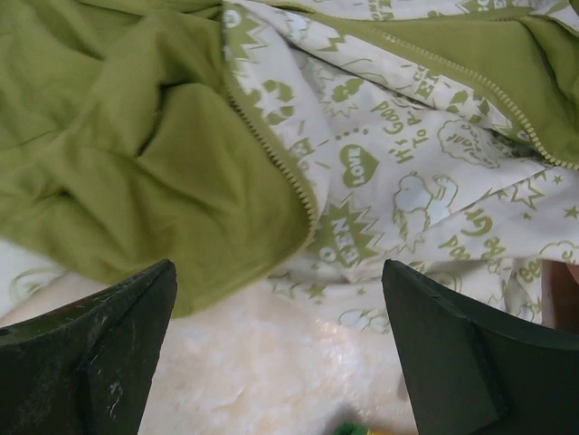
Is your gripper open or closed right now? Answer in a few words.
Open, fingers apart

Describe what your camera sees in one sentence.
A crumpled cloth, plain olive green on one side and white with green printed designs on the other, lies on a pale surface in front of two dark gripper fingers.

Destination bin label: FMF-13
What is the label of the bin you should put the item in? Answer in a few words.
FMF-13

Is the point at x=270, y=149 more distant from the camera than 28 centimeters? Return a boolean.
False

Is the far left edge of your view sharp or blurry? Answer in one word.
Blurry

